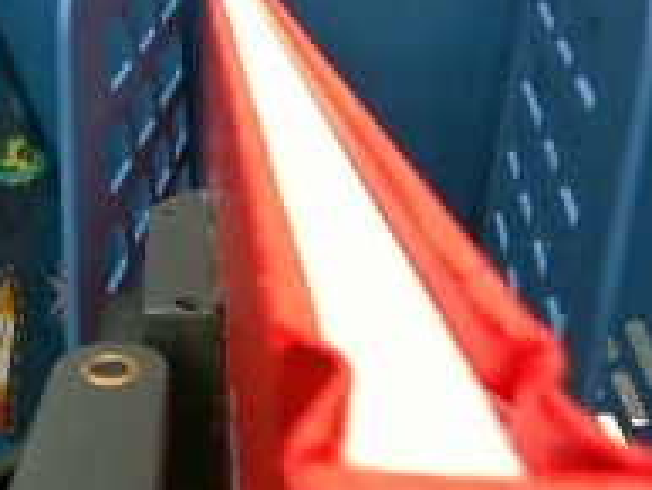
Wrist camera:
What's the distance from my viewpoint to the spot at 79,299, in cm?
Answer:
11 cm
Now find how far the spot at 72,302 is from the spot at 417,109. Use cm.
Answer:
12 cm
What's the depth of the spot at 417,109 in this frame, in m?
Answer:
0.20 m
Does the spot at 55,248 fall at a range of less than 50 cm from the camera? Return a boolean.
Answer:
True
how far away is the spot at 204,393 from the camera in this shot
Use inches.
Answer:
4 in
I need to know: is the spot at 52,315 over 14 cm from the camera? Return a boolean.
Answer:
True
